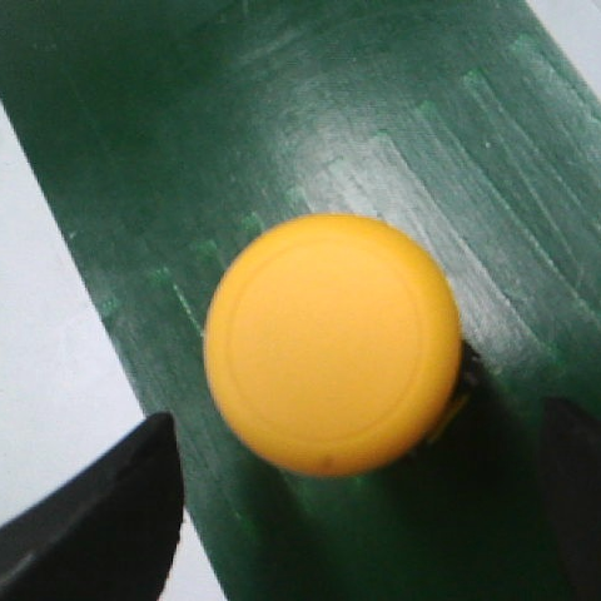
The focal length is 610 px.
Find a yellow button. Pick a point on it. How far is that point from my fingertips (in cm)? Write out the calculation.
Where the fingertips would meet: pixel (368, 455), depth ≈ 11.7 cm
Yellow button: pixel (333, 334), depth ≈ 9.8 cm
Forward = object depth − fingertip depth = 9.8 − 11.7 = -1.9 cm
Right of the fingertips ≈ -0.6 cm
Down from the fingertips ≈ -2.4 cm
Straight-line distance = √(forward² + right² + down²) = √((-1.9)² + (-0.6)² + (-2.4)²) = 3.1 cm
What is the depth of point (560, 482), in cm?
10.7
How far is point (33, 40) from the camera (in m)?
0.20
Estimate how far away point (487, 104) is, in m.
0.17
